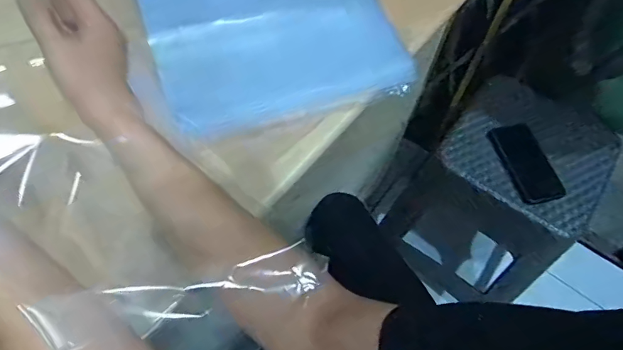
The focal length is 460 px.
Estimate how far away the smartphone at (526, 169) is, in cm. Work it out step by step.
Edge pixels: (505, 126), (547, 201)
Real size across the view ≈ 15.0 cm
Size in the image = sqrt((547 - 505)^2 + (201 - 126)^2) = 86 px
Distance from the camera = focal length * real size / size in the image = 460 * 15.0 / 86 = 80.2 cm
